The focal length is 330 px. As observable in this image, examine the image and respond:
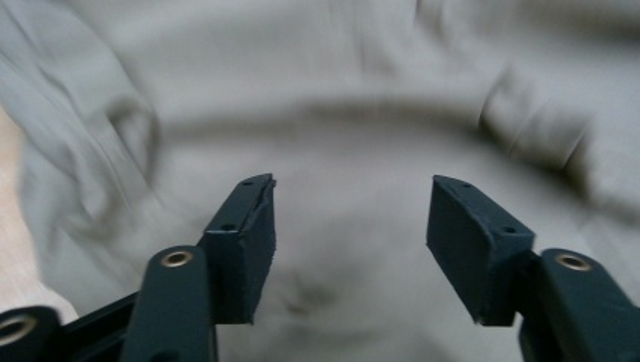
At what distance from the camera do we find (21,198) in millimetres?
140

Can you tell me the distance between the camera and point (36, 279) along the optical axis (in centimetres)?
12.7

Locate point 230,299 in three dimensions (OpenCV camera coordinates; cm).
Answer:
(-1.9, 2.5, 7.0)

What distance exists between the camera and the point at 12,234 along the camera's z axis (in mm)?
136

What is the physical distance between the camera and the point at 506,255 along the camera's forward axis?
64 millimetres

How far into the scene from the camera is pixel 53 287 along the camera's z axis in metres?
0.119

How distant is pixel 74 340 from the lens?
6.2 cm

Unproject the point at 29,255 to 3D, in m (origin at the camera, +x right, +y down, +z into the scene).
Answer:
(-0.118, 0.030, 0.132)

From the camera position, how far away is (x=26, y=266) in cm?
13.1

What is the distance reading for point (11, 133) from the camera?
0.156 meters

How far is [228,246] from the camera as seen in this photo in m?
0.069
